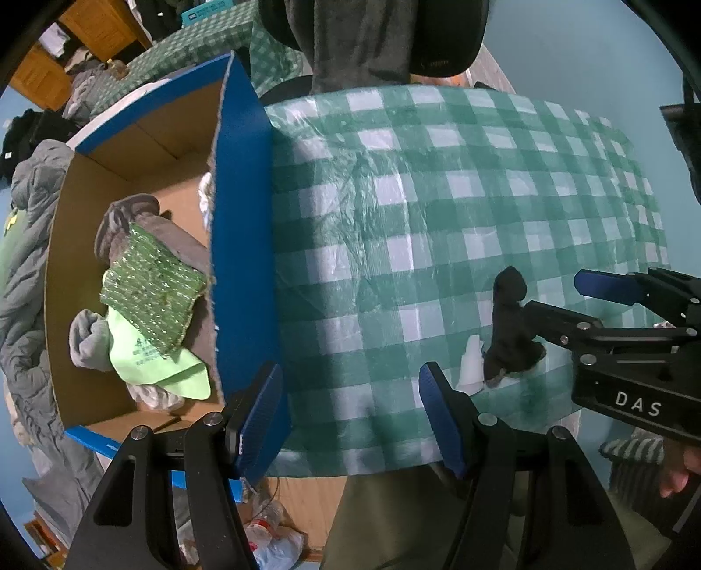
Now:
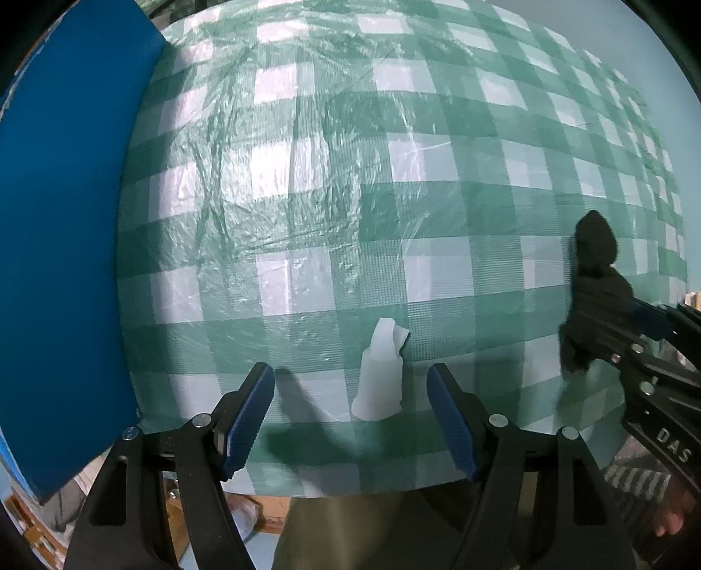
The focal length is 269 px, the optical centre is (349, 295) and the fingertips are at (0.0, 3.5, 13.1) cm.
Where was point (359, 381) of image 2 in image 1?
[460, 373]
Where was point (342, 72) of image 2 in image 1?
[430, 183]
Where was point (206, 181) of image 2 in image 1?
[357, 258]
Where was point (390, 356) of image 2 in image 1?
[476, 357]
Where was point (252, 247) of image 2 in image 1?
[395, 301]
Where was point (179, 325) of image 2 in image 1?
[344, 354]
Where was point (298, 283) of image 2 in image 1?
[423, 321]
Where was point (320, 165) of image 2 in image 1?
[429, 251]
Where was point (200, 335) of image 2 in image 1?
[360, 358]
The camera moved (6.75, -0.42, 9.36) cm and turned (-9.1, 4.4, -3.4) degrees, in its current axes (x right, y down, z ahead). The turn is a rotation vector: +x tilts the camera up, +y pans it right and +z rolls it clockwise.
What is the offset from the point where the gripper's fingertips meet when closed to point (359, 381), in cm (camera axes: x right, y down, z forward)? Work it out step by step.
Match in image 1: (460, 373)
Lens distortion: too large to triangulate
Depth by eye ≈ 12.6 cm
Right of the camera ≈ 0.5 cm
Down from the camera ≈ 4.2 cm
Offset = (right, down, depth) − fingertips = (0.5, 4.2, 12.6) − (0.0, 3.5, 13.1) = (0.5, 0.7, -0.5) cm
Between the fingers? yes
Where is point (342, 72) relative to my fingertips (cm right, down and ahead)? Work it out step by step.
Match in image 1: (430, 183)
Lens distortion: too large to triangulate
Depth by eye ≈ 11.3 cm
Right of the camera ≈ -0.4 cm
Down from the camera ≈ -12.6 cm
Offset = (right, down, depth) − fingertips = (-0.4, -12.6, 11.3) − (0.0, 3.5, 13.1) = (-0.4, -16.1, -1.8) cm
Between the fingers? no
